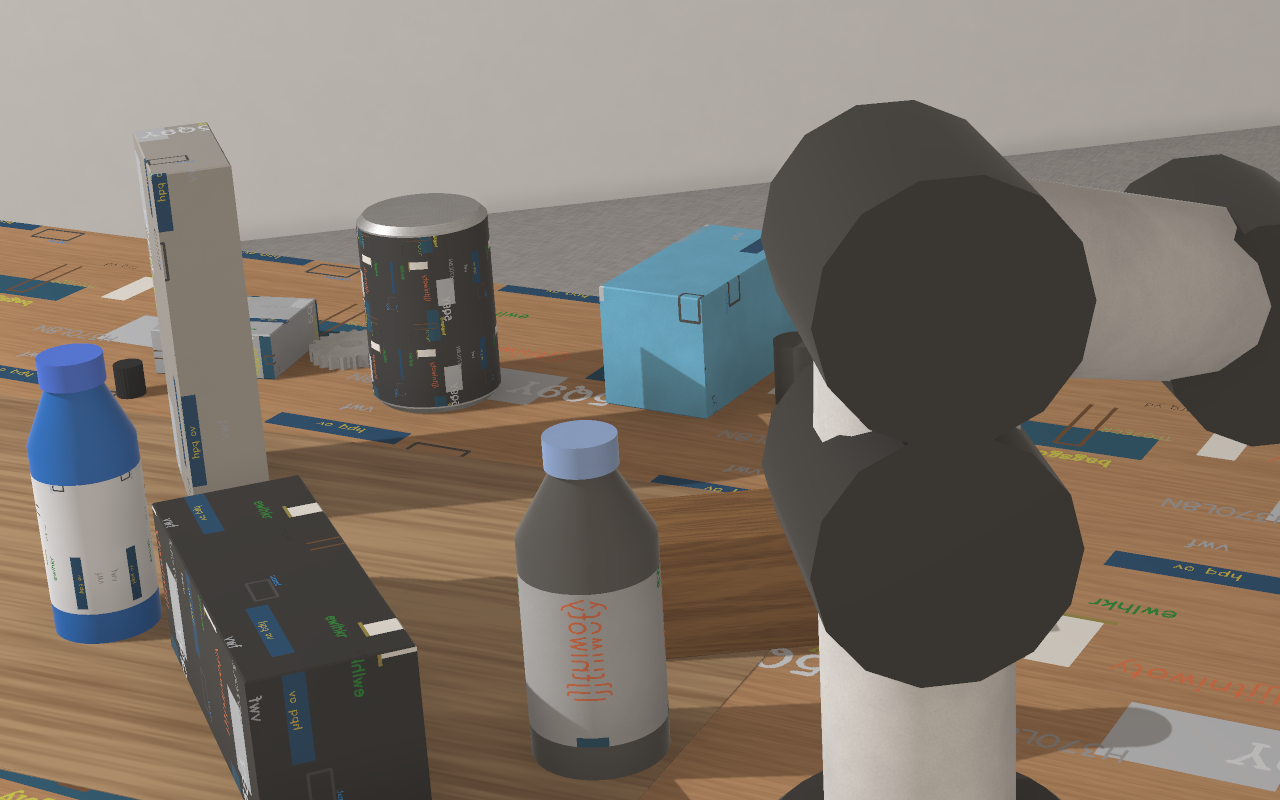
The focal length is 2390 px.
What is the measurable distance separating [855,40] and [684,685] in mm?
3651

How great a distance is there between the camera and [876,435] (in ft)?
2.480

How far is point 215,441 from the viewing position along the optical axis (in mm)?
1201

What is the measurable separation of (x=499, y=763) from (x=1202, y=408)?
316mm

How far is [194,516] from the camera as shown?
1.048m

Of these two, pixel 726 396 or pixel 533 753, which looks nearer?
pixel 533 753

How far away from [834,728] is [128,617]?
415 millimetres

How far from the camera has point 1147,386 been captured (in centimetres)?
132.8

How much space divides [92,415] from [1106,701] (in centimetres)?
46.1

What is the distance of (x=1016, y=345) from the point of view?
0.732 meters

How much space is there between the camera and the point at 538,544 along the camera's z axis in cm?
93.1

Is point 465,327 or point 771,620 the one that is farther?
point 465,327

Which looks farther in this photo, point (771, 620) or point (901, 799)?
point (771, 620)

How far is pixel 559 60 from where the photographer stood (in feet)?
14.644

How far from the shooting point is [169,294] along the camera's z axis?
3.837 feet

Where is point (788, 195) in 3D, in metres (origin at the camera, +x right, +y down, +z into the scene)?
(0.049, -0.067, 0.781)

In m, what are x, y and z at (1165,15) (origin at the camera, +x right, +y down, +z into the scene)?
(1.029, -0.753, 4.678)
